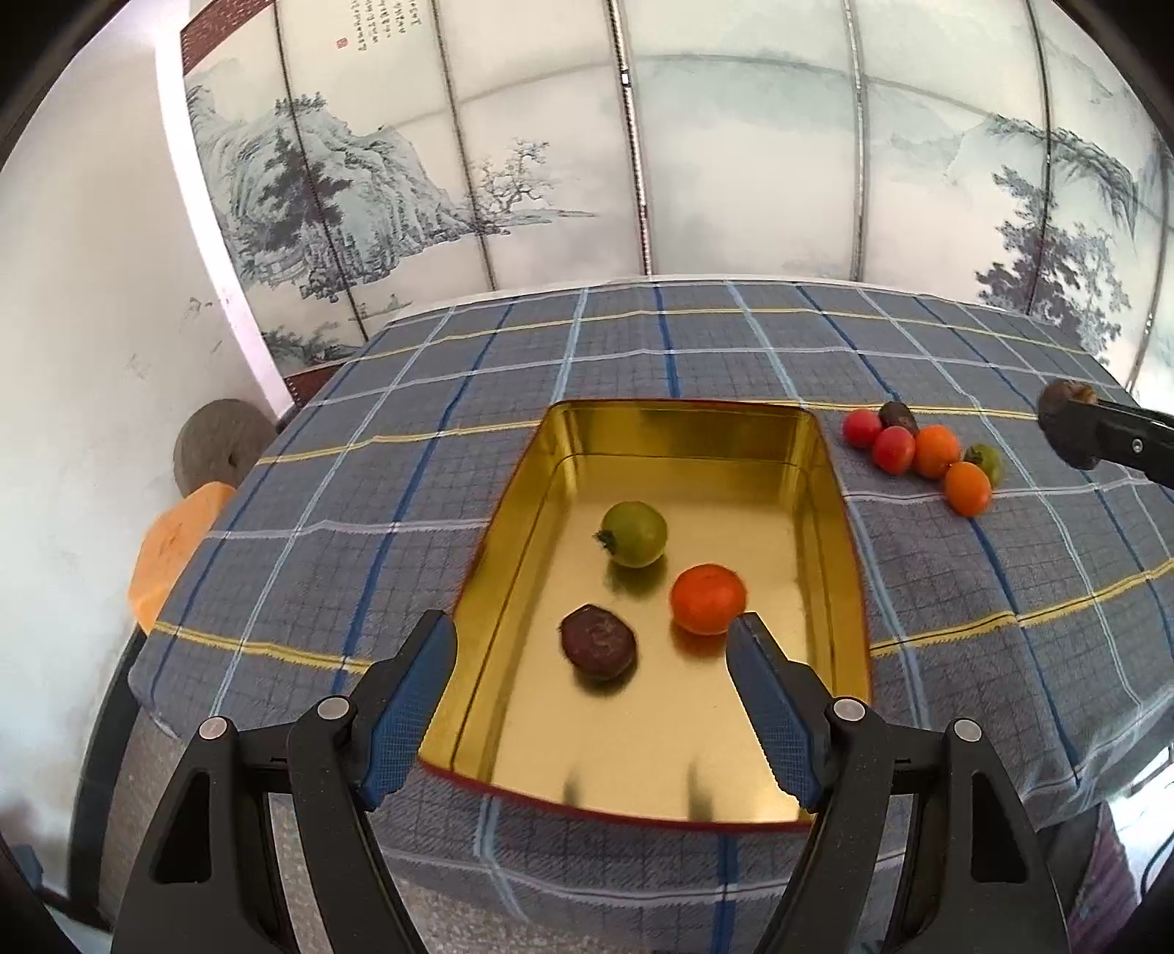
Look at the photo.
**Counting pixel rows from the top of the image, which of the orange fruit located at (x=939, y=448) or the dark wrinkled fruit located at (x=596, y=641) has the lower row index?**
The orange fruit

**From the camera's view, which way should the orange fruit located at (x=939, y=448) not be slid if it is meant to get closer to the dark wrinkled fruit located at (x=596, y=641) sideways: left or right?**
Right

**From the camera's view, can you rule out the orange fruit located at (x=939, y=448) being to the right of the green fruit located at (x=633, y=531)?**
No

